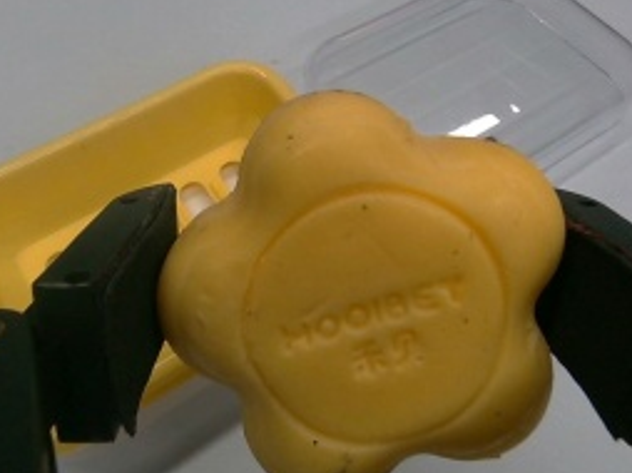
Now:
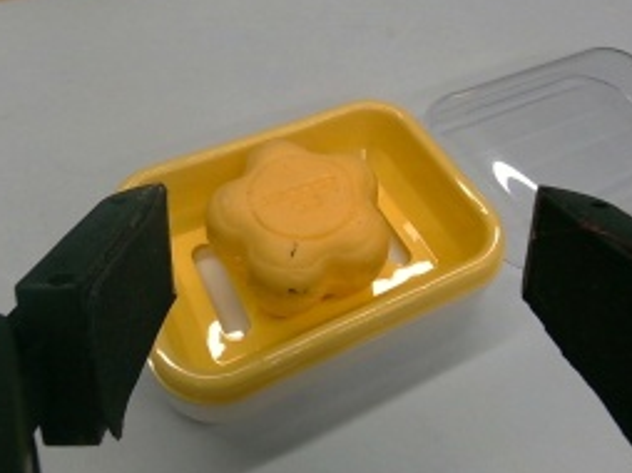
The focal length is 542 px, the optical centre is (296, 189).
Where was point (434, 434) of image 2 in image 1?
hidden
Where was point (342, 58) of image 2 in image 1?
[218, 4]
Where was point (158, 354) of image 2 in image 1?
out of view
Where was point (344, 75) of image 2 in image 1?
[221, 25]
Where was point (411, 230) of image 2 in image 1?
hidden
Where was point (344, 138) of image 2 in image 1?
[208, 107]
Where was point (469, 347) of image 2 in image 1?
hidden
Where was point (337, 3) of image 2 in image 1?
out of view
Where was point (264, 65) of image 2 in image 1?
[129, 23]
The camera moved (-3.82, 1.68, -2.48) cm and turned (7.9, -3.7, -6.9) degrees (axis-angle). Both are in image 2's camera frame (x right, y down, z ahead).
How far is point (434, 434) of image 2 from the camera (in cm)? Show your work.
Match in image 1: hidden, so can't triangulate
Depth by eye ≈ 18.2 cm
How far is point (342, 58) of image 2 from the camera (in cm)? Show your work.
Match in image 1: (218, 4)
Lens distortion: small
Without the rotation = (218, 4) rotated by (-7.9, 3.7, 6.9) degrees = (273, 79)
Disparity in x = 273 - 342 = -69 px
Pixels from centre = 273 - 296 = -23 px
Depth = (focal length * move right - pixels from centre * move ahead) / disparity = (542 * (-3.82) - (-23) * (-2.48)) / (-69) = (-2070.44 - 57.04) / (-69) = -2127.48 / (-69) = 30.8 cm
